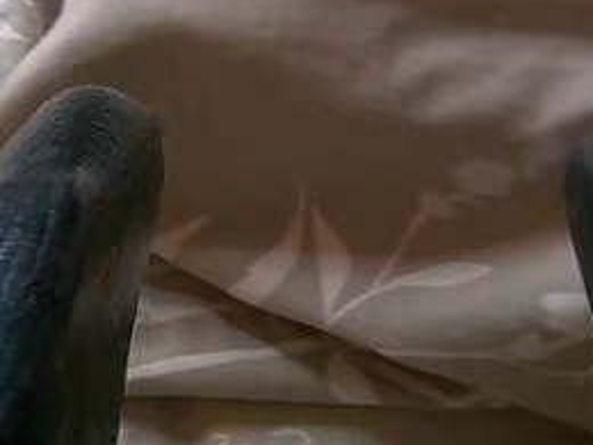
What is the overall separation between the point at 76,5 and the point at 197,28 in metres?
0.05

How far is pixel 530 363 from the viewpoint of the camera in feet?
0.83

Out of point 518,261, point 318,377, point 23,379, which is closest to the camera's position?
point 23,379

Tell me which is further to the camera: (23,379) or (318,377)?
(318,377)

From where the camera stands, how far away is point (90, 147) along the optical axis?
0.08 meters

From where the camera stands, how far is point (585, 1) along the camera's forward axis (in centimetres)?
23.5

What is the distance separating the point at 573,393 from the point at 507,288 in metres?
0.03

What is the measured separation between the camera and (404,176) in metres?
0.26

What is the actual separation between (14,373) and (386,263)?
21.6cm

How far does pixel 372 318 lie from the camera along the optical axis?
0.27 meters

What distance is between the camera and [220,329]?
0.31m

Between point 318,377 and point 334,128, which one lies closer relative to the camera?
point 334,128

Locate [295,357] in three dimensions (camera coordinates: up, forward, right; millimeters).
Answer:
(-42, 303, 0)

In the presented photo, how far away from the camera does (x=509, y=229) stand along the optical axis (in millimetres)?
253

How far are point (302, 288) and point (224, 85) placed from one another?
0.07m

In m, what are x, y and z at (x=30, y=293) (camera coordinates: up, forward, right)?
(-0.005, 0.065, -0.018)

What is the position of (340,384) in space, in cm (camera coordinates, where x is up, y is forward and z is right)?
(-5.1, 30.2, 1.4)

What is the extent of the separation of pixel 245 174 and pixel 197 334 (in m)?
0.06

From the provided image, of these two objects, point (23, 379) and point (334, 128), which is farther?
point (334, 128)

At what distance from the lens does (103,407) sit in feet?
0.26

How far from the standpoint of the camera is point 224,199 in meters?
0.29

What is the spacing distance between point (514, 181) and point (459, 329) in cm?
4.4

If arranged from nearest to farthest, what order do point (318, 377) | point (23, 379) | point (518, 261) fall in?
point (23, 379)
point (518, 261)
point (318, 377)
